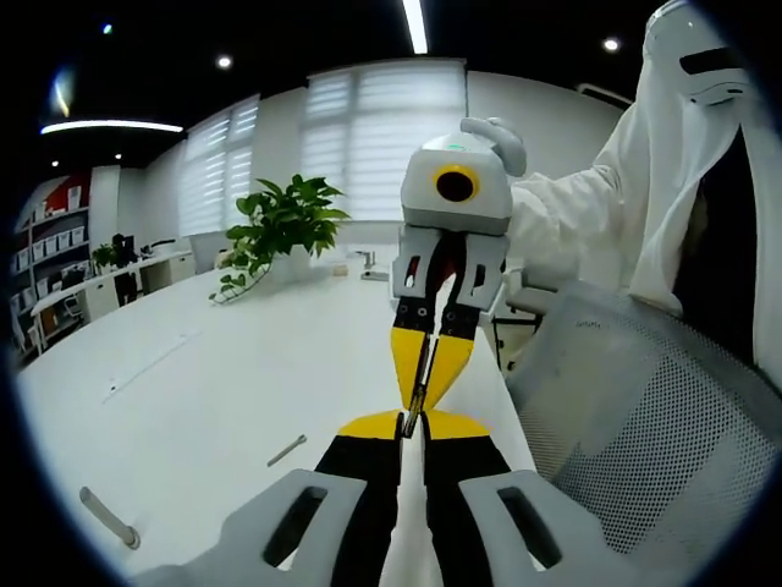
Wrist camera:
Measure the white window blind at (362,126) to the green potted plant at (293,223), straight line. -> roughly 196.6 centimeters
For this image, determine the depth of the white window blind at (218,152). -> roughly 224.0 centimeters
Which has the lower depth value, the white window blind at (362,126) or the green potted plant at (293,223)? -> the green potted plant
